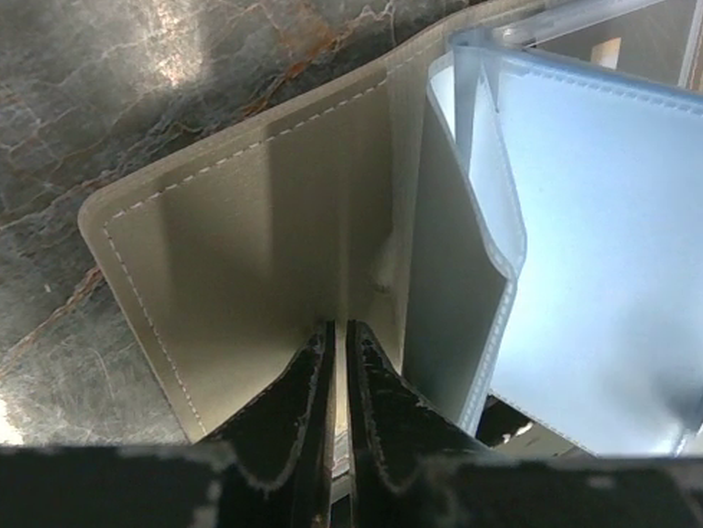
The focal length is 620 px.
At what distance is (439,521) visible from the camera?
1.25 inches

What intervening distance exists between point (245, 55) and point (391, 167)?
0.041m

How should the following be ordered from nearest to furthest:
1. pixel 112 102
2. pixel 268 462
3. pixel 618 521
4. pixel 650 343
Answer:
1. pixel 618 521
2. pixel 268 462
3. pixel 112 102
4. pixel 650 343

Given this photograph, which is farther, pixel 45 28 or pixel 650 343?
pixel 650 343

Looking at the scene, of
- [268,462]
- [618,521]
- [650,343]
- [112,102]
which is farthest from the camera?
[650,343]

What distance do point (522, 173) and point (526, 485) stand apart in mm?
99

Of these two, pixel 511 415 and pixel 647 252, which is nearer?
pixel 647 252

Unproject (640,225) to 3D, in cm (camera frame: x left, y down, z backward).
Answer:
(-5.3, -0.7, -11.4)

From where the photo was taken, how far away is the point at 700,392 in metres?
0.126

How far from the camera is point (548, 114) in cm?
11.5

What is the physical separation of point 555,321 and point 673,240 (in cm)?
3.3

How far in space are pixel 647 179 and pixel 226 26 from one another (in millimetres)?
77

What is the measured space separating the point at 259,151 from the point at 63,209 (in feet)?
0.115

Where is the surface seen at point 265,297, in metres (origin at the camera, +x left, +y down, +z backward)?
(0.018, 0.007, -0.132)

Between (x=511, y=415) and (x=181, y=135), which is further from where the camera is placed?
(x=511, y=415)

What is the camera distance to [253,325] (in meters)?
0.135

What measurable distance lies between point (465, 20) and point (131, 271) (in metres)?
0.082

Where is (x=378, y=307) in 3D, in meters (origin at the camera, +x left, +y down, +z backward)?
(-0.007, 0.011, -0.154)

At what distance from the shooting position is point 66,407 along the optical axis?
12.5 cm

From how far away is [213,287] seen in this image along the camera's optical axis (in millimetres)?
124

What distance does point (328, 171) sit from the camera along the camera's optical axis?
12.5cm

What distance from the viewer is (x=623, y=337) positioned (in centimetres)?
12.9

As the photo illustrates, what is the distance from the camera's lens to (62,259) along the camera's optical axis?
10.7 cm
